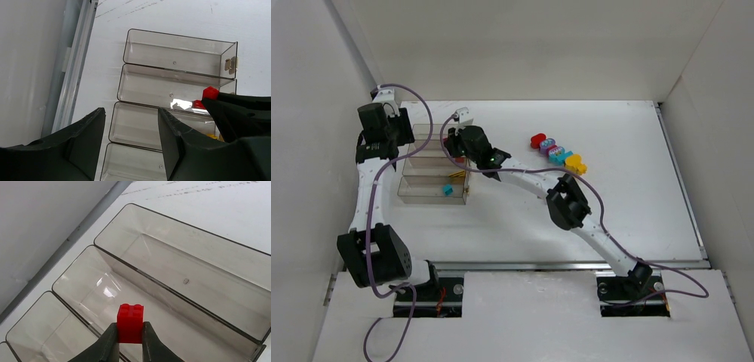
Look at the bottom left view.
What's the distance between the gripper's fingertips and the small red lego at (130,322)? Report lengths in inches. about 0.6 in
